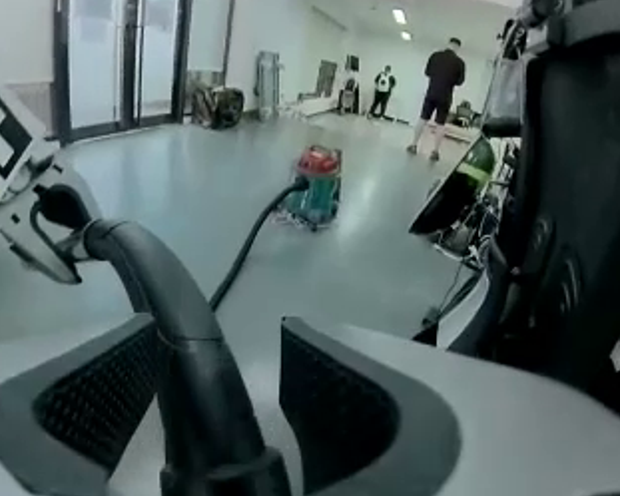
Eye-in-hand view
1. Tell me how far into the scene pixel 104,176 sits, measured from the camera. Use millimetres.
1853
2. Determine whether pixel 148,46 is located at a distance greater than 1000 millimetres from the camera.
yes
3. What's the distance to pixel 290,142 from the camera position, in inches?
147.0
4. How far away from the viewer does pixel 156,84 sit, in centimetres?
282.3
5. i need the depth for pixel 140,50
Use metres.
2.360
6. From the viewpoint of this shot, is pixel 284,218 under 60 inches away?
no
